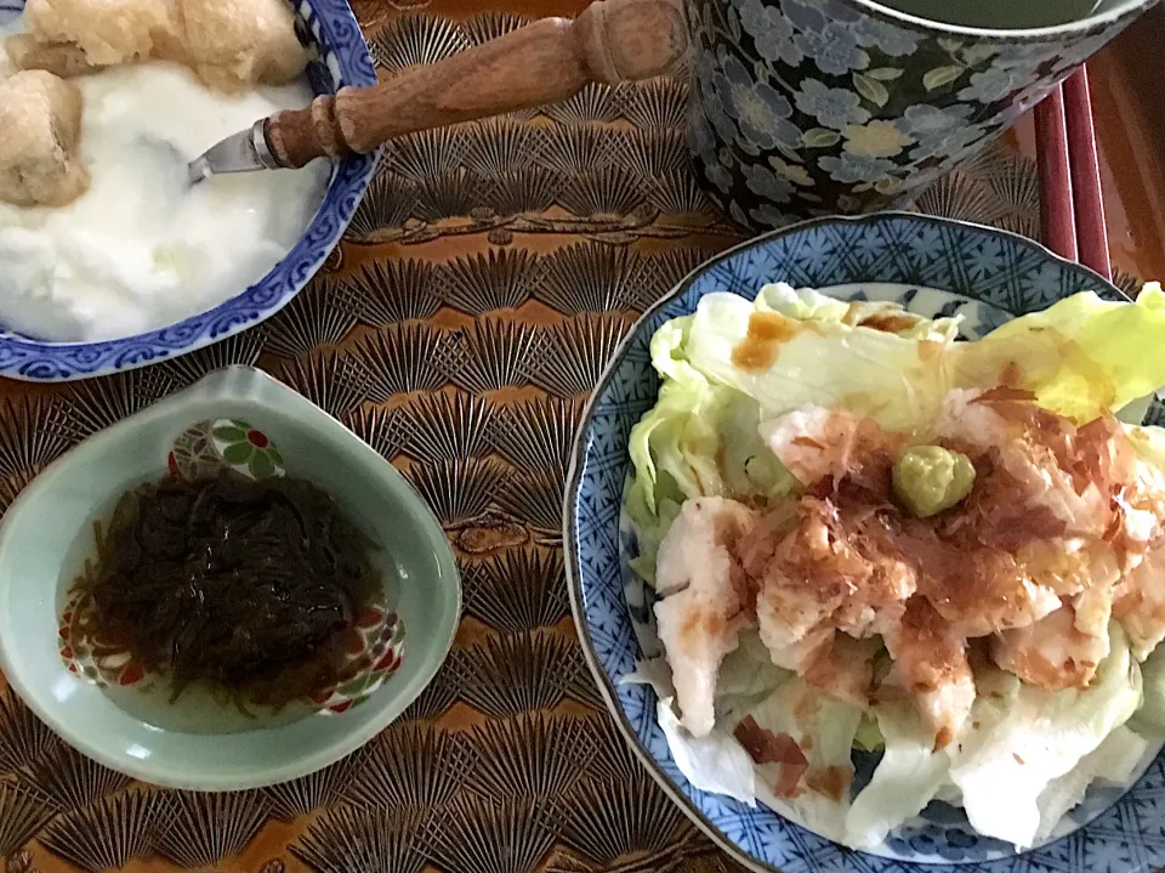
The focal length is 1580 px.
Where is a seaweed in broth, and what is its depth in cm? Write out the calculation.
Position in the image: (232, 585)
Edge pixels: (86, 568), (373, 602)
Span in pixels = √((373 − 86)² + (602 − 568)²) = 289 px
True span ≈ 7.7 cm
Depth = focal length × true span / span in pixels = 1580 × 7.7 / 289 = 42.1 cm
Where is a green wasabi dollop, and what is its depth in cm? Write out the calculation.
Position in the image: (932, 478)
Edge pixels: (894, 486), (973, 471)
Span in pixels = √((973 − 894)² + (486 − 471)²) = 80 px
True span ≈ 1.9 cm
Depth = focal length × true span / span in pixels = 1580 × 1.9 / 80 = 37.5 cm
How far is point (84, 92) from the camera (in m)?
0.441
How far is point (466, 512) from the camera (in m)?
0.427
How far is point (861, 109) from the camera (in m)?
0.371
